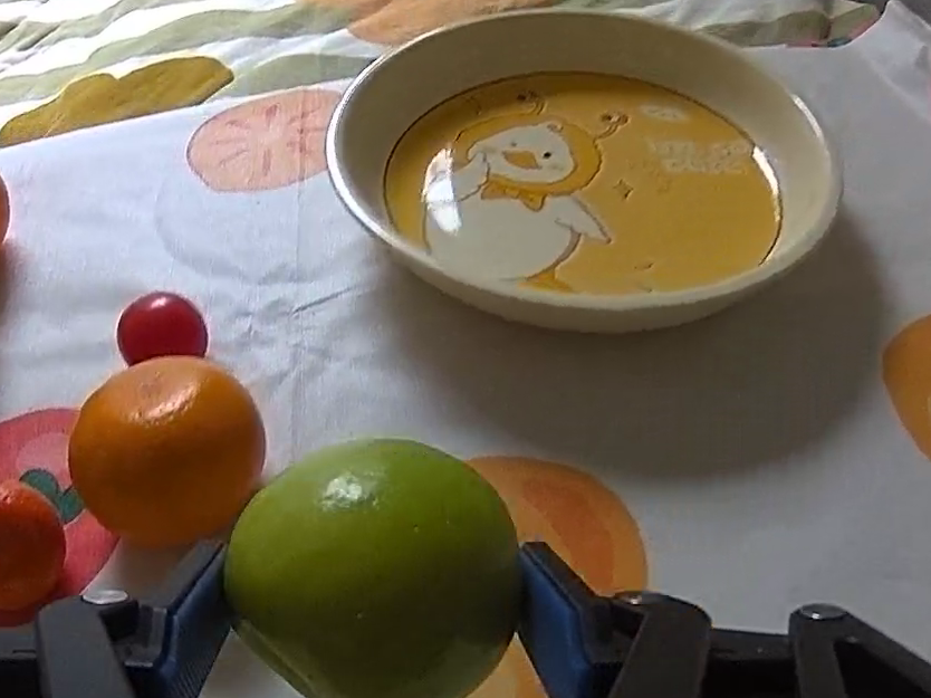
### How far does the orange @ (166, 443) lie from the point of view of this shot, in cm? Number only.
22.5

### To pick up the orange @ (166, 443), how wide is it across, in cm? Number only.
5.8

